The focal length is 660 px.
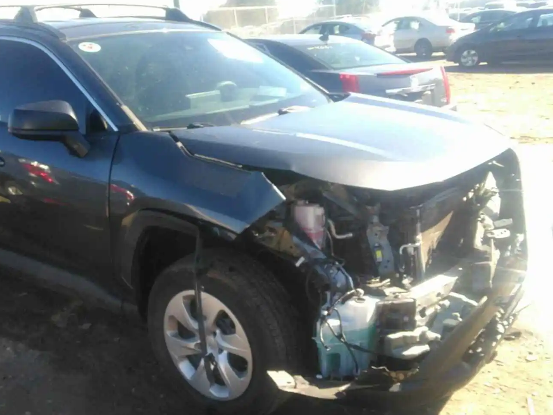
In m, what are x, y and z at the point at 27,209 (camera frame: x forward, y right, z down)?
(3.70, -1.43, 0.01)

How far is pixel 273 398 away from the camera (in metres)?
2.96

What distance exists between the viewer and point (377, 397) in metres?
2.69

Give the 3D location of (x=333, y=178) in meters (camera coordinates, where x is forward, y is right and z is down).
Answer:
(2.74, 0.24, -0.12)

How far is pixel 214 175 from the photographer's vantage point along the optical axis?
2.91m

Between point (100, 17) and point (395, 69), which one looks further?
point (395, 69)

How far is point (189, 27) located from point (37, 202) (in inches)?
63.5

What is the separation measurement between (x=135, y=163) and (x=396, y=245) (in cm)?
130

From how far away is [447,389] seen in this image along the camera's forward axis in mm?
2789

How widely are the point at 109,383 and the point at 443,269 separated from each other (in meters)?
1.94

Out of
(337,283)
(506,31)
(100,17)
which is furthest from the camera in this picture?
(506,31)

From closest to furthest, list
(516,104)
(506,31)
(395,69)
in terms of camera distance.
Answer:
(395,69)
(516,104)
(506,31)

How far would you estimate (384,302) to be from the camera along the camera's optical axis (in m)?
2.71

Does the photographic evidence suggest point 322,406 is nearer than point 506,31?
Yes

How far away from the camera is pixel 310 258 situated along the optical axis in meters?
2.79

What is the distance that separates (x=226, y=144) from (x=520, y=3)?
41.9 m

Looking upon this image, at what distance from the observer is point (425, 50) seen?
73.5 feet

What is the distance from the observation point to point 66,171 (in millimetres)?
3422

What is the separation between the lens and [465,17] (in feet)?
100.0

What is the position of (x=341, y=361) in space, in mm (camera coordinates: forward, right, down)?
(2787, 276, 655)

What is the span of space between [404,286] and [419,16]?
2102cm

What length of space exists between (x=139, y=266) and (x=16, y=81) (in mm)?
1457

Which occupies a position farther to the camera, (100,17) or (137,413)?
(100,17)
